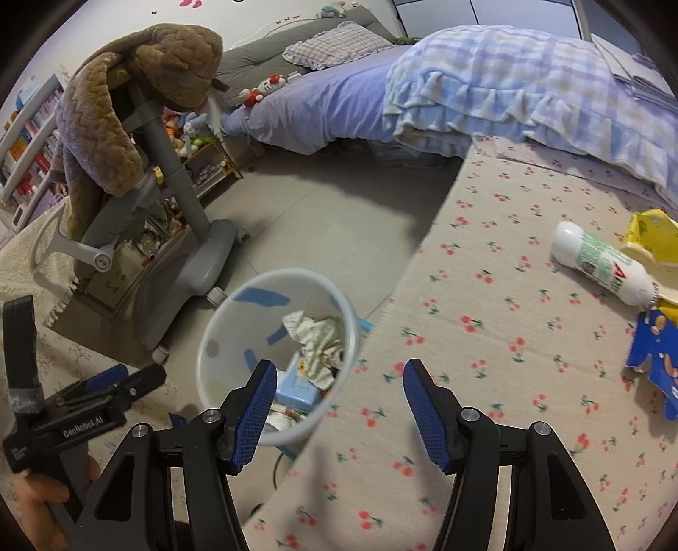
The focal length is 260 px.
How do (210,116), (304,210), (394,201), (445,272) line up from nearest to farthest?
1. (445,272)
2. (394,201)
3. (304,210)
4. (210,116)

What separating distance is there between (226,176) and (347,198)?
3.090ft

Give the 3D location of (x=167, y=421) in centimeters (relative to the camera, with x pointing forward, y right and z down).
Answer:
(51.4, -45.2, 32.0)

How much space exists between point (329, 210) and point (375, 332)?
2.388 feet

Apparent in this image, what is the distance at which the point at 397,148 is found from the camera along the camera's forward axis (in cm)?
78.2

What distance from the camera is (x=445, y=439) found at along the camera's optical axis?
0.066m

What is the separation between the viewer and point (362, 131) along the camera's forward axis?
592 millimetres

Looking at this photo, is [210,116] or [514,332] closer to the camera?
[514,332]

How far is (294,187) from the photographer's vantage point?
105.3 centimetres

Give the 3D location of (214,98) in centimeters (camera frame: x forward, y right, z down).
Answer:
(115.4, -81.0, -128.0)

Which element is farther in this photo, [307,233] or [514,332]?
[307,233]

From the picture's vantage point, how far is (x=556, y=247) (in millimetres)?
161

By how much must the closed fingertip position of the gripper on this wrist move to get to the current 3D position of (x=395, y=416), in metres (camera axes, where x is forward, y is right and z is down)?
(0.032, 0.035, 0.043)

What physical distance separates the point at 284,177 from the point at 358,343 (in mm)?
1167

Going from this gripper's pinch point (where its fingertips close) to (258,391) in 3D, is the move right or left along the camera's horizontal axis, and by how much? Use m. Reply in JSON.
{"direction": "left", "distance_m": 0.033}

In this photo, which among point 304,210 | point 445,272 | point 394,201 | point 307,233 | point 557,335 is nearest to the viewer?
point 557,335

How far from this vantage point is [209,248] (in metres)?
0.809

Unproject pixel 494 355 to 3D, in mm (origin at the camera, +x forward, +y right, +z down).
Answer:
(157, 107, 40)

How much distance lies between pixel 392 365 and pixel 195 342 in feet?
2.501

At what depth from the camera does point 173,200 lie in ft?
4.024

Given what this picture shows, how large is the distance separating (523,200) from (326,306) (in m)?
0.254

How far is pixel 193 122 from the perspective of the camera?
3.302 ft

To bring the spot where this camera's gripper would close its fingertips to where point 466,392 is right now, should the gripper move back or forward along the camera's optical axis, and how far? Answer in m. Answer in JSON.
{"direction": "forward", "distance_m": 0.023}

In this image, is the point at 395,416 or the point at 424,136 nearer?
the point at 395,416

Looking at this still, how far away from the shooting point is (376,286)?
24.20 inches

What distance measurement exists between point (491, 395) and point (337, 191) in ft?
2.937

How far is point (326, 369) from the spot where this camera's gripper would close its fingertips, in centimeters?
17.7
